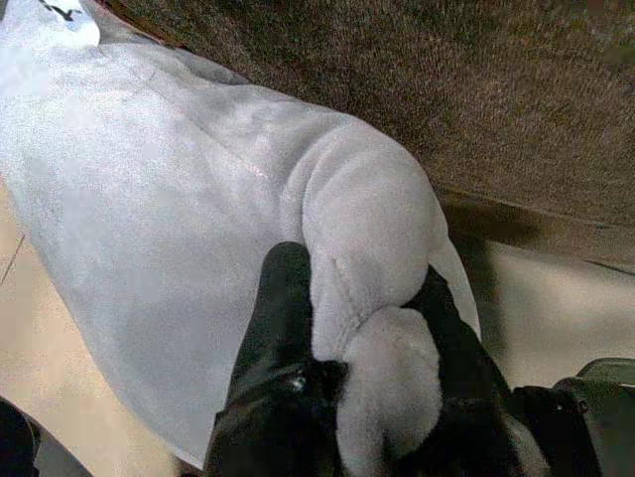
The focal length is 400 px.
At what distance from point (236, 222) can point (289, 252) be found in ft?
0.099

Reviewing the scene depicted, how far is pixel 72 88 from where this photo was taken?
147mm

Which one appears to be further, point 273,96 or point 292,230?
point 273,96

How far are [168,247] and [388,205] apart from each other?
0.072 m

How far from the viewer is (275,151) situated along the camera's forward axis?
0.099 meters

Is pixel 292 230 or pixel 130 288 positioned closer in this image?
pixel 292 230

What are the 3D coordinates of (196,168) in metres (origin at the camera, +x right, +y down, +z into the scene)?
(-0.034, -0.019, 0.112)

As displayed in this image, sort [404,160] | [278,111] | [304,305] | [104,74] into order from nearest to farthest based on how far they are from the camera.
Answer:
[304,305], [404,160], [278,111], [104,74]

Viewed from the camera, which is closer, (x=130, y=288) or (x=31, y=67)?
(x=130, y=288)

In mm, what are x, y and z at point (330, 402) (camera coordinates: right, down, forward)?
(2, 23, 56)

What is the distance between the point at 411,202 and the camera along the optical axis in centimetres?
7.0

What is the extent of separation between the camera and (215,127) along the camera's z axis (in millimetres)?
112

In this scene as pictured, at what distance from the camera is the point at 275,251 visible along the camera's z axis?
0.087m

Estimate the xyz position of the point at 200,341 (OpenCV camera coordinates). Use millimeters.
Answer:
(-33, 30, 114)

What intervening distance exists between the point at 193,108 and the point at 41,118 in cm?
7.9

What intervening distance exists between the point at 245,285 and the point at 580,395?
139 mm

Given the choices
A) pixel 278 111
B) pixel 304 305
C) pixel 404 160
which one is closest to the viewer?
pixel 304 305

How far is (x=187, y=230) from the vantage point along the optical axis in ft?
0.366

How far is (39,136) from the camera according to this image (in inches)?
6.00

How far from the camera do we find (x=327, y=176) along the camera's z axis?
0.082m

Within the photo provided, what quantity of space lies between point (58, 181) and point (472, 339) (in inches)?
5.91

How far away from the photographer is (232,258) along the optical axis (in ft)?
0.351

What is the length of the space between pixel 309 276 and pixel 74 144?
0.117 meters
